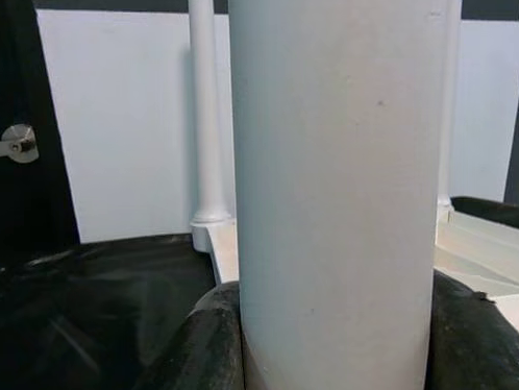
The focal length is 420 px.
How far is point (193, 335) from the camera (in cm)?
7.3
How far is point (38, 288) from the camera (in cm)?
43.7
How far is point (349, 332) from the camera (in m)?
0.069
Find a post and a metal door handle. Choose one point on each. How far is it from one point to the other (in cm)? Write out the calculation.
Post: pixel (337, 70), depth: about 6.2 cm
Metal door handle: pixel (17, 143), depth: about 63.9 cm
Offset across the image: about 43.9 cm
Depth offset = 63.9 - 6.2 = 57.7 cm
Total distance = sqrt(offset across the image^2 + depth offset^2) = sqrt(43.9^2 + 57.7^2) = 72.5 cm
